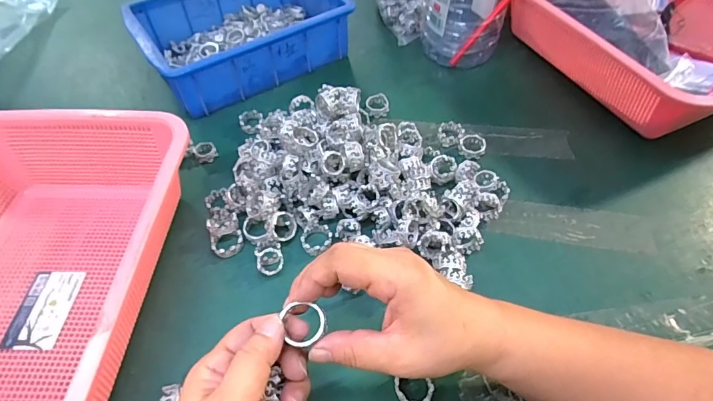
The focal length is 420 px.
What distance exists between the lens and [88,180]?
0.42m

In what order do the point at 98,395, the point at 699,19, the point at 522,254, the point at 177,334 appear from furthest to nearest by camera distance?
the point at 699,19
the point at 522,254
the point at 177,334
the point at 98,395

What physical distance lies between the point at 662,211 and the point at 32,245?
0.59 m

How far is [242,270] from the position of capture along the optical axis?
14.70 inches

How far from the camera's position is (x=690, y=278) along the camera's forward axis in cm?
35.8

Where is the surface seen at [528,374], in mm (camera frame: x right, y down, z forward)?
(101, 102, 246)

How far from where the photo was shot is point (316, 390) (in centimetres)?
30.9

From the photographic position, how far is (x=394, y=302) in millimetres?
234

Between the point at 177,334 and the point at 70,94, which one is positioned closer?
the point at 177,334

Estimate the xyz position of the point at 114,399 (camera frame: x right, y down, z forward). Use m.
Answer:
(-0.176, 0.145, 0.304)

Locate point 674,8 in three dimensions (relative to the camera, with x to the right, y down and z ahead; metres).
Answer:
(0.383, -0.232, 0.505)

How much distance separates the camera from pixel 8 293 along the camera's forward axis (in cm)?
35.9

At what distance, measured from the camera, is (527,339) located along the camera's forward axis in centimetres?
24.7

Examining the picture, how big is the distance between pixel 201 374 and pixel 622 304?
0.33 m

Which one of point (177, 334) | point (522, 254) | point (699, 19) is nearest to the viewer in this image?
point (177, 334)

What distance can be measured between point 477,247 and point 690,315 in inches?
6.84

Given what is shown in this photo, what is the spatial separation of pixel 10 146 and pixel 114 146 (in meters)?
0.10

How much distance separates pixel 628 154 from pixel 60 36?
754mm

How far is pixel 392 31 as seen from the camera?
1.915ft

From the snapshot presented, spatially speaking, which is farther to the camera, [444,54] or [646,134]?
[444,54]

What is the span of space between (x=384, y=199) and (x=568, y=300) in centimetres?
17.8

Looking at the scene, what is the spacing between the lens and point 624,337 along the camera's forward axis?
263 mm

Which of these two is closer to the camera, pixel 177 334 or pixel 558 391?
pixel 558 391
